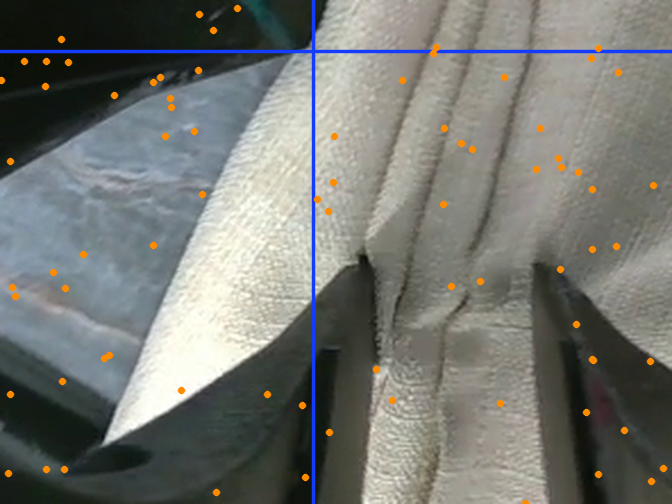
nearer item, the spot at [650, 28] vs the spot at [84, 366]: The spot at [650, 28]
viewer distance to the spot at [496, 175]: 13 cm
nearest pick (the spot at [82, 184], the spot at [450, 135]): The spot at [450, 135]
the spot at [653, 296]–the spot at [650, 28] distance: 4 cm
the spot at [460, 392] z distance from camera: 15 cm
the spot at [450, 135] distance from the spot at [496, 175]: 1 cm
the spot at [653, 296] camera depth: 14 cm
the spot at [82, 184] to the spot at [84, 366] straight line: 4 cm
